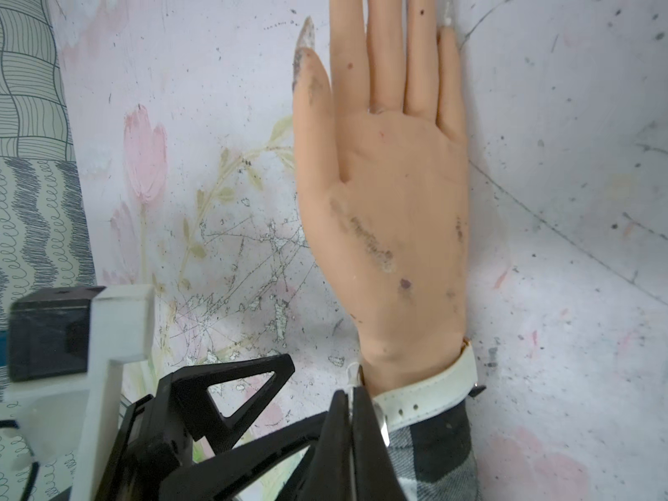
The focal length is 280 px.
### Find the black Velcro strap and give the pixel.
There isn't a black Velcro strap in this view.

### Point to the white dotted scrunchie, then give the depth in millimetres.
I don't see any white dotted scrunchie in this image.

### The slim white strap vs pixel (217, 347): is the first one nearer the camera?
yes

